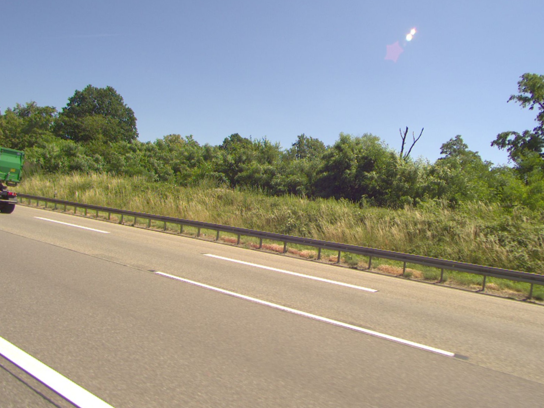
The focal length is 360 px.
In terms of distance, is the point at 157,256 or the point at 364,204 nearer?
the point at 157,256

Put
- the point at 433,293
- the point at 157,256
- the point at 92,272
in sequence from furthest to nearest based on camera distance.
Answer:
the point at 157,256, the point at 433,293, the point at 92,272

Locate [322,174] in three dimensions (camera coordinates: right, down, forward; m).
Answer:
(4.25, -2.34, 30.23)

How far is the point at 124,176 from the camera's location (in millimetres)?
36985

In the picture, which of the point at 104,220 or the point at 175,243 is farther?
the point at 104,220

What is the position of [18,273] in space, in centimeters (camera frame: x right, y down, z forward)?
(-437, 117, 658)

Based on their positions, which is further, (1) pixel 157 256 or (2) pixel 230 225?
(2) pixel 230 225

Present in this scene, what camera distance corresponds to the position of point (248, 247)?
16820 millimetres

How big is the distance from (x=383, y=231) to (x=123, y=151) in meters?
37.3

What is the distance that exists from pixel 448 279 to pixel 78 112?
75477 mm

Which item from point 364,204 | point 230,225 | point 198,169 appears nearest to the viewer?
point 230,225

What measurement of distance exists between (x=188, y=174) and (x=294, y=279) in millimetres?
30001

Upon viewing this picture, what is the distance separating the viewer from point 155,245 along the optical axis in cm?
1372

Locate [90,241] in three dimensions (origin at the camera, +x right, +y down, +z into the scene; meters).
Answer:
(-6.02, 1.20, 12.48)

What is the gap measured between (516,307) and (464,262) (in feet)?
14.4

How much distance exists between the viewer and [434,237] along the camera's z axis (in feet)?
50.6

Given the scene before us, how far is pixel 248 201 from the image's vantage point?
22946mm

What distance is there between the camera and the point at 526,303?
10181 mm

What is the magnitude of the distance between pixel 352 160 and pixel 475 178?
8332 millimetres

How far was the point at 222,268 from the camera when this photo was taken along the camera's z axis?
9.84 meters

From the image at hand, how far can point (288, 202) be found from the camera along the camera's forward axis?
69.0 feet

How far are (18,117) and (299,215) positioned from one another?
2545 inches

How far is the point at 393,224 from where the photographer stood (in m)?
16.8
